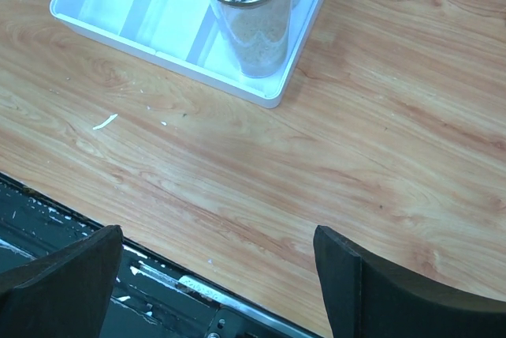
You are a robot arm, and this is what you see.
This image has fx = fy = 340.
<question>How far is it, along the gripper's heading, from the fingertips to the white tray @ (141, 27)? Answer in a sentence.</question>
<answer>The remaining forward travel before the fingers are even with the white tray @ (141, 27) is 308 mm.</answer>
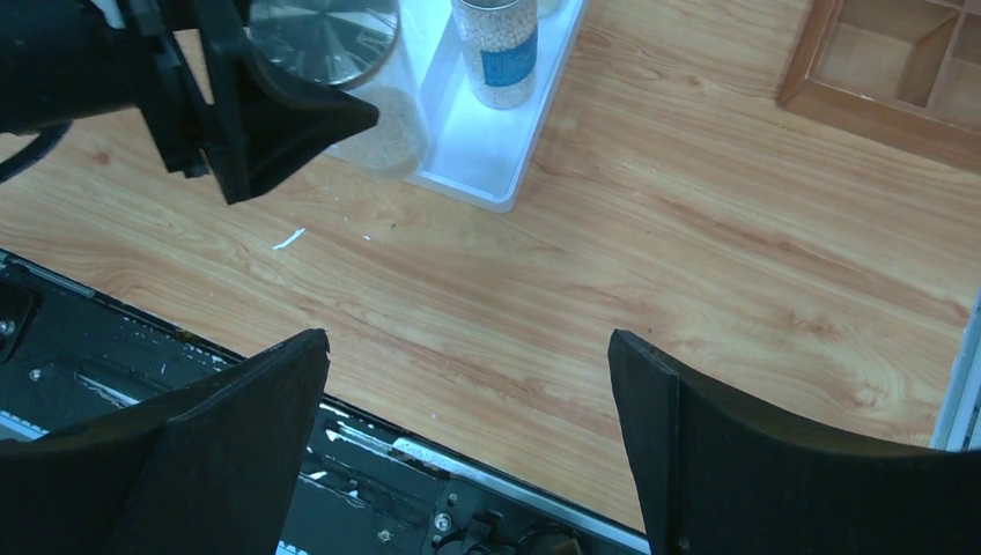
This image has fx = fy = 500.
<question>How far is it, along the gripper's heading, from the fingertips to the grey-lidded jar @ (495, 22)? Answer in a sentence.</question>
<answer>The remaining forward travel before the fingers are even with the grey-lidded jar @ (495, 22) is 248 mm.</answer>
